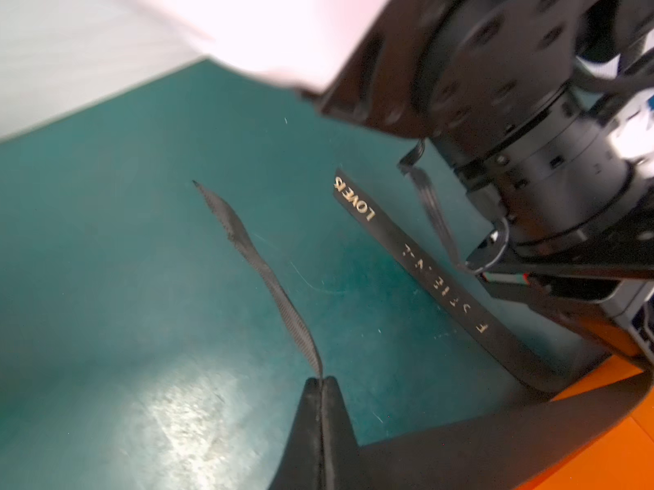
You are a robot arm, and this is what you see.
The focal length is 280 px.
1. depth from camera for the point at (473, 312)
24.9 centimetres
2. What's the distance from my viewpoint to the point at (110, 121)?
33.0 centimetres
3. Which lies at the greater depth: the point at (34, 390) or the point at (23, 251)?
the point at (23, 251)
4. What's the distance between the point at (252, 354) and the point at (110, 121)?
32.7 centimetres
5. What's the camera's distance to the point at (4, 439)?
21.7 centimetres
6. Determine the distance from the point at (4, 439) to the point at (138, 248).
17.2 centimetres
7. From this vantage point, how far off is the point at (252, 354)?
23.8 centimetres
